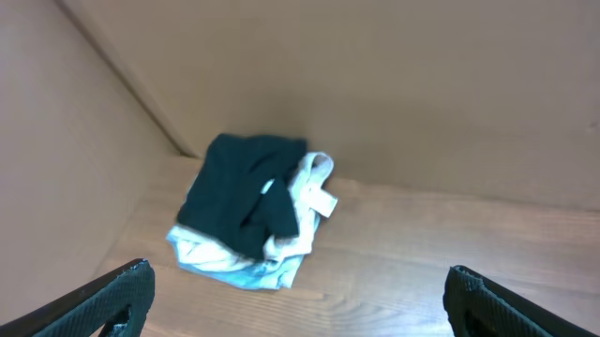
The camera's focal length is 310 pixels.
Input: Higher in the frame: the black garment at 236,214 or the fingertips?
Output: the black garment at 236,214
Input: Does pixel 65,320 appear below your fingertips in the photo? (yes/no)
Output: yes
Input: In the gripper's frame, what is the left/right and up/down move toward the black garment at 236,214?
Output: left by 10.2cm; down by 20.5cm
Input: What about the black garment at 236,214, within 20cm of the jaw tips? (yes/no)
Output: no
